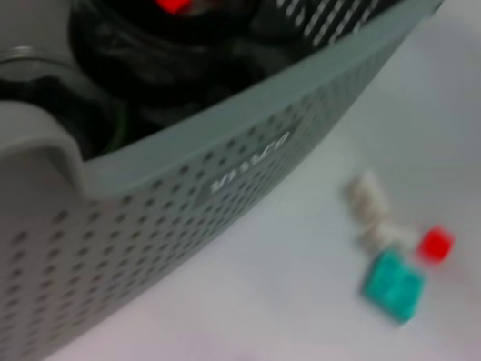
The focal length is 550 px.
For the teal block at x=395, y=285, the width is 3.4 centimeters.
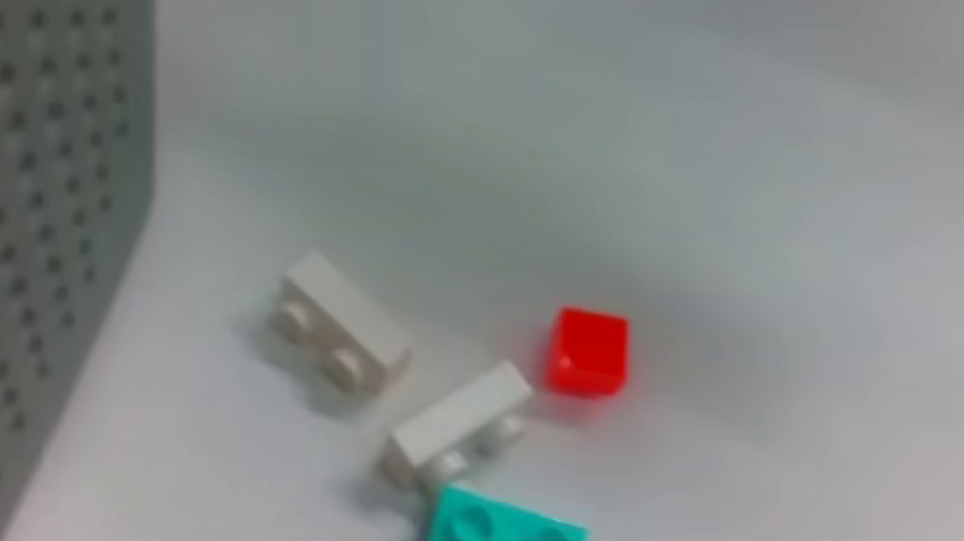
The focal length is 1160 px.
For the red block at x=588, y=352, the width is 1.7 centimeters.
